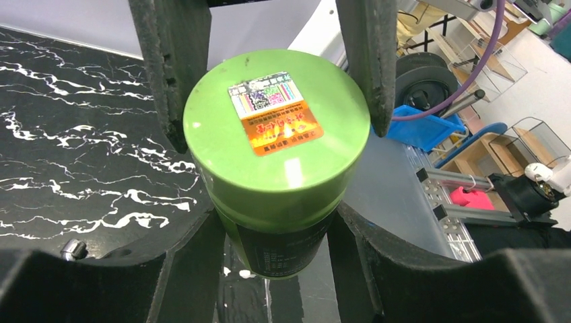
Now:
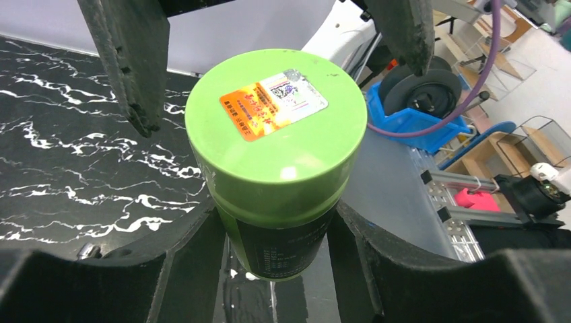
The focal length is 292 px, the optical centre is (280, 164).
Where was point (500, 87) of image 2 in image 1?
[492, 89]
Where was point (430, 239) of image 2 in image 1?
[426, 237]
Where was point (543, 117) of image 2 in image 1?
[533, 118]
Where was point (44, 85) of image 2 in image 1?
[29, 74]
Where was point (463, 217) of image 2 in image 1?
[459, 215]
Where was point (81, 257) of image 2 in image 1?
[65, 253]
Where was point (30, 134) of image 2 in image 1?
[12, 125]
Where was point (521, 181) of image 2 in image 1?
[515, 180]
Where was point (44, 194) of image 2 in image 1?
[26, 187]
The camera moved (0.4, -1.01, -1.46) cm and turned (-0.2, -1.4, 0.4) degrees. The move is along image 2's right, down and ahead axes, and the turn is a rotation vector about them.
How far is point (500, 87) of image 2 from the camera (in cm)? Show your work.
Same point in image 1: (492, 89)
Lens distortion: small
Corrected for the turn = (492, 89) rotated by (0.2, 1.4, -0.4) degrees = (503, 85)
Disparity in x = 503 - 500 = 3 px, too small to triangulate
Depth ~ 194.9 cm
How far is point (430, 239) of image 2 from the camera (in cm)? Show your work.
Same point in image 1: (426, 237)
Lens distortion: small
Corrected for the turn = (426, 237) rotated by (0.2, 1.4, -0.4) degrees = (435, 236)
Disparity in x = 435 - 430 = 5 px, too small to triangulate
Depth ~ 64.0 cm
